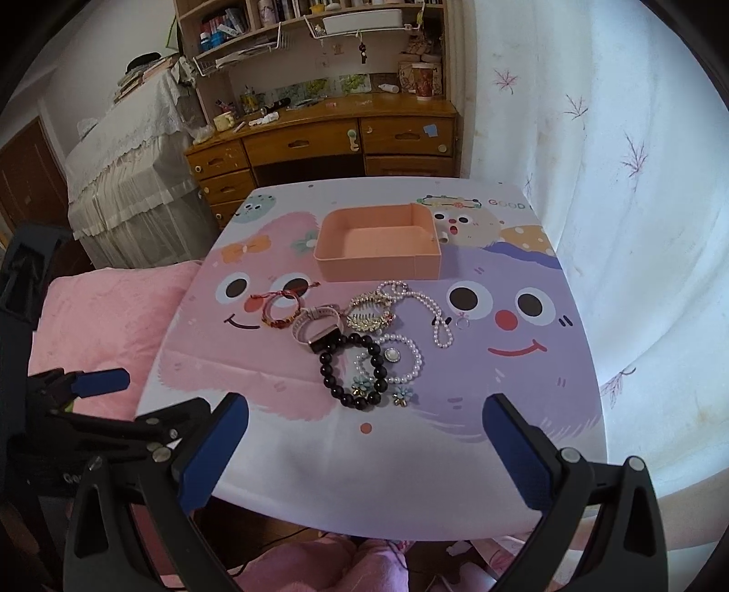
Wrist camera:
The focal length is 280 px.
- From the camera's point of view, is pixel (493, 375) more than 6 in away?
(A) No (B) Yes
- B
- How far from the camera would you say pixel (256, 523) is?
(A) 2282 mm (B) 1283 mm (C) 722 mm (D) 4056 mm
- C
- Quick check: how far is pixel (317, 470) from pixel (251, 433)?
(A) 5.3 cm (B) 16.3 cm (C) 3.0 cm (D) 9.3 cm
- D
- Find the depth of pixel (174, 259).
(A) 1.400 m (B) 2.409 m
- A
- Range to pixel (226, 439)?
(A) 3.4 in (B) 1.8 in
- A
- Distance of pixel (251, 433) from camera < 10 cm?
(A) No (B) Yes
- A
